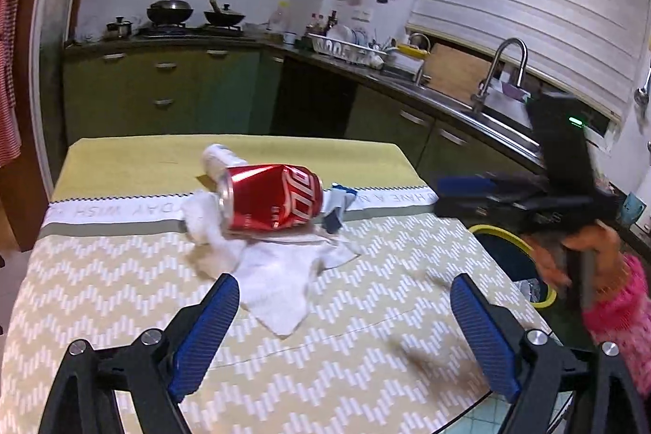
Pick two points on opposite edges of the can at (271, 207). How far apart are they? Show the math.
True size ≈ 7.4 cm
Edge pixels: (268, 164), (273, 232)
Size in pixels = √((273 - 268)² + (232 - 164)²) = 68 px
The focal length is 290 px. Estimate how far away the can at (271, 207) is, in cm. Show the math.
Distance = focal length × true size / size in pixels = 290 × 7.4 / 68 = 31.6 cm
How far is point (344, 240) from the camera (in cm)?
34.6
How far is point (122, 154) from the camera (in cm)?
34.2
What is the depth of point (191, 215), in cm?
28.5
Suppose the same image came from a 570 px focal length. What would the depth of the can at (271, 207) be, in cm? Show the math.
Distance = focal length × true size / size in pixels = 570 × 7.4 / 68 = 62.0 cm
